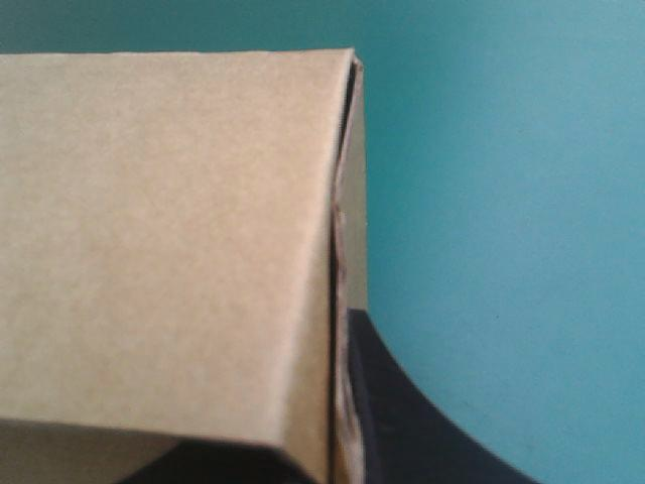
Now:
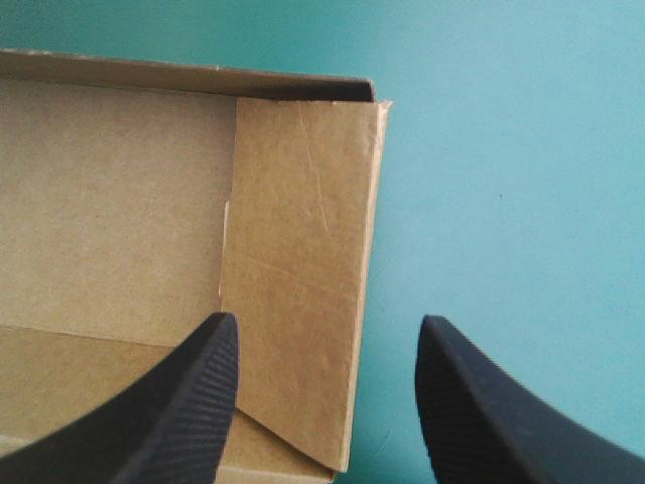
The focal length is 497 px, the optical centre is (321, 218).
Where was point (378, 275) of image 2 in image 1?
[507, 361]
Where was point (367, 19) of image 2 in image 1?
[438, 49]
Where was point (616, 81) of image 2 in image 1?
out of view
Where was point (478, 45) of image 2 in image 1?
[588, 54]
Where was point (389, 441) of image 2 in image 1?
out of view
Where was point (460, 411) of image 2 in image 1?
on the gripper
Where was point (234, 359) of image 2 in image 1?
on the gripper
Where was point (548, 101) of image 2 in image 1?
out of view
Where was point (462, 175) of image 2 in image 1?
[608, 207]
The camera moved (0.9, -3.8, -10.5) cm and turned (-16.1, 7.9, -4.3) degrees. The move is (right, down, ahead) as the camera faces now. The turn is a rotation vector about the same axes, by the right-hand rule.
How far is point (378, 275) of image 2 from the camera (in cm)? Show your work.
Same point in image 1: (507, 361)
Lens distortion: small
Without the rotation = (507, 361) rotated by (16.1, -7.9, 4.3) degrees = (421, 225)
Shift in y = 225 − 275 = -50 px
Pixels from centre = 225 − 218 = 7 px
Depth = (focal length × move down − pixels from centre × move ahead) / shift = (497 × (-3.8) − 7 × (-10.5)) / (-50) = (-1888.6 − (-73.5)) / (-50) = -1815.1 / (-50) = 36.3 cm
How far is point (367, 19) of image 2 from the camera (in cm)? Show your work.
Same point in image 1: (438, 49)
Lens distortion: small
Without the rotation = (438, 49) rotated by (16.1, -7.9, 4.3) degrees = (398, -112)
Shift in y = -112 − 19 = -131 px
Pixels from centre = -112 − 218 = -330 px
Depth = (focal length × move down − pixels from centre × move ahead) / shift = (497 × (-3.8) − (-330) × (-10.5)) / (-131) = (-1888.6 − 3465) / (-131) = -5353.6 / (-131) = 40.9 cm
